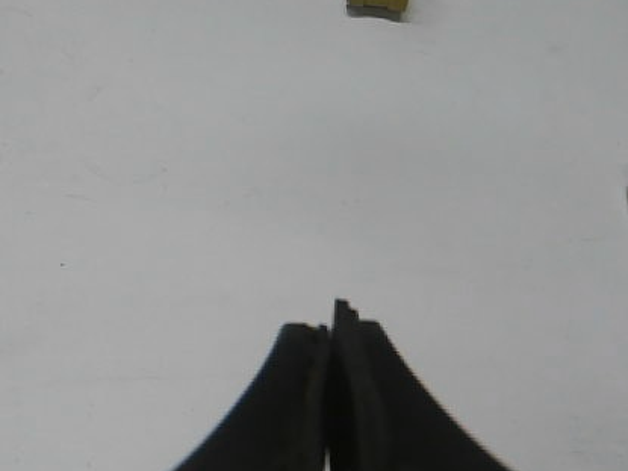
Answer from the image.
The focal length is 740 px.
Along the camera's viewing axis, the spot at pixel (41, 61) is 38.4 centimeters out.
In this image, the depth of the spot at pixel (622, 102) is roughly 41.2 centimeters.
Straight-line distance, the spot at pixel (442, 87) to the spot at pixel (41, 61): 21.3 centimeters.
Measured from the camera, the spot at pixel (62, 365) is 31.1 centimeters away.
